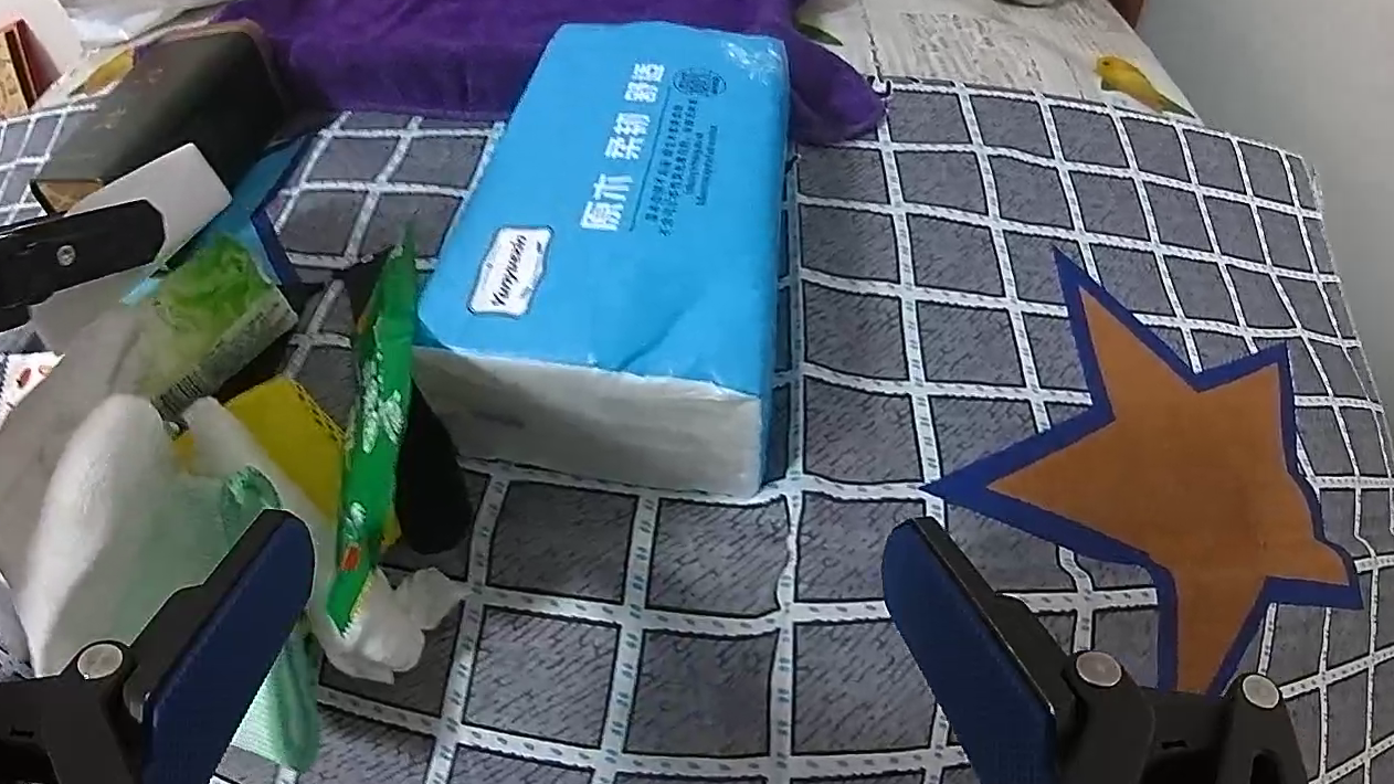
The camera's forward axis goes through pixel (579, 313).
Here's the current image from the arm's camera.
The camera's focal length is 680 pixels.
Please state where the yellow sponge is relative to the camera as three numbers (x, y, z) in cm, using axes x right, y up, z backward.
(-8.8, -2.8, -17.7)

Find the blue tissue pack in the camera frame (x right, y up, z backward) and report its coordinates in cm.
(1.0, 1.8, -16.4)

